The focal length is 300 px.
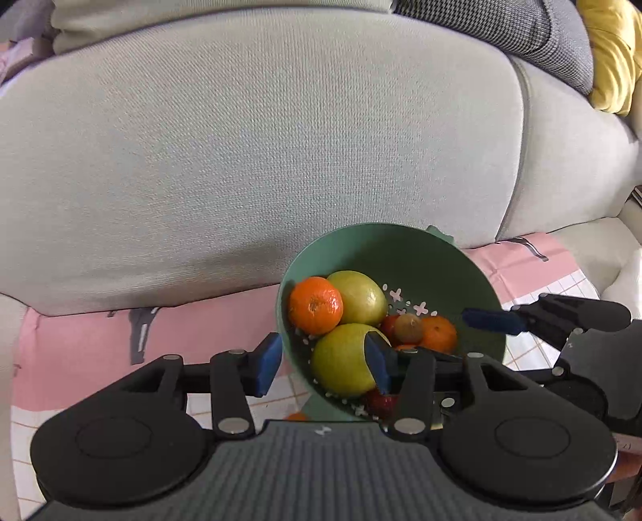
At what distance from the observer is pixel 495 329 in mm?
189

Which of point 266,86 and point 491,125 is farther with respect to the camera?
point 491,125

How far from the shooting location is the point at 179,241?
0.276 m

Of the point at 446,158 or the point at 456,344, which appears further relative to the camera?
the point at 446,158

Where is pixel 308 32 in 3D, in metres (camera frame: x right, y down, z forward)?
(-0.013, -0.225, 0.220)

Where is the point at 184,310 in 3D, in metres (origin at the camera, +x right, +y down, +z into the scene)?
(-0.152, 0.047, 0.304)

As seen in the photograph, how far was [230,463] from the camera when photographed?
0.048 metres

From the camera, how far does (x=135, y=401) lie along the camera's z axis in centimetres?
6.1

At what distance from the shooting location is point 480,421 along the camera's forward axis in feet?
0.185

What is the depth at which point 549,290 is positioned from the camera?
0.349 metres

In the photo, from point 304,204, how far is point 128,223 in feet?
0.593

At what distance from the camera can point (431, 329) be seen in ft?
0.857

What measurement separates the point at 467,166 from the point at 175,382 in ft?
1.246

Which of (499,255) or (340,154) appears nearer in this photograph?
(340,154)

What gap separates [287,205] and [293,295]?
103 mm

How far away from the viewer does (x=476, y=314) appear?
204 millimetres

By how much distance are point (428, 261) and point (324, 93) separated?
0.645 feet

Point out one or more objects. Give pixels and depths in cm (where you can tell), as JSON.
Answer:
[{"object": "yellow cushion", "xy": [614, 60]}, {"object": "large grey sofa cushion", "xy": [261, 160], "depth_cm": 26.0}, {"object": "green colander bowl", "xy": [401, 249], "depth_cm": 30.1}, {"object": "yellow-green fruit", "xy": [344, 360], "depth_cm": 21.6}]
